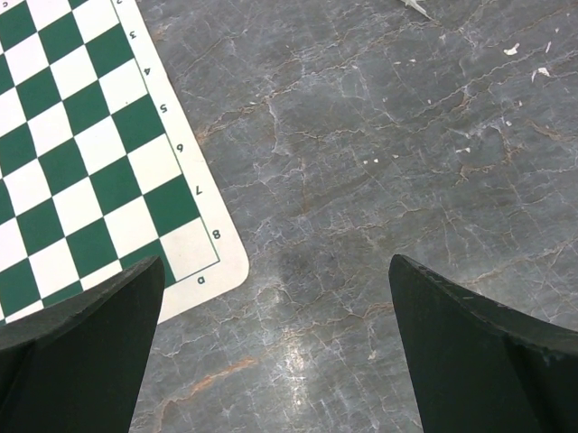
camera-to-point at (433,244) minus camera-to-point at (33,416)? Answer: roughly 19.2cm
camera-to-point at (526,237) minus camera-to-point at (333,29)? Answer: roughly -4.2cm
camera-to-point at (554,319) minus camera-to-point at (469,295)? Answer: roughly 13.8cm
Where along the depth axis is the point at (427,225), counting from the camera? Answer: roughly 26.3cm
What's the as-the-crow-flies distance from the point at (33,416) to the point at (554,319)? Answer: roughly 27.4cm
